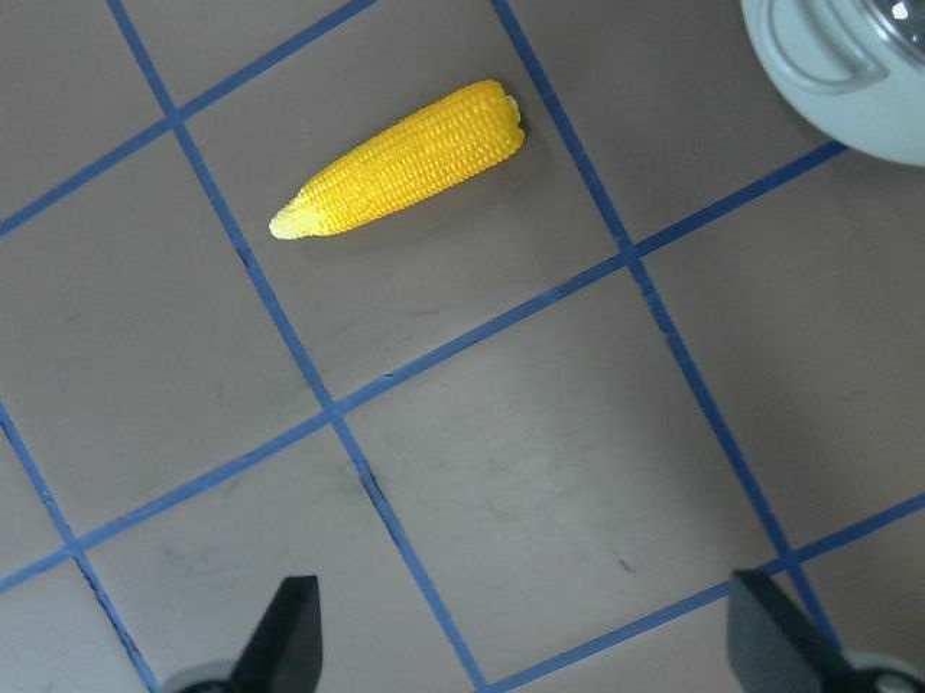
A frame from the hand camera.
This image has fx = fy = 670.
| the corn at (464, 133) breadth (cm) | 5 |
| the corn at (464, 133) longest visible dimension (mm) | 185 |
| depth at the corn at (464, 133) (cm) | 42 |
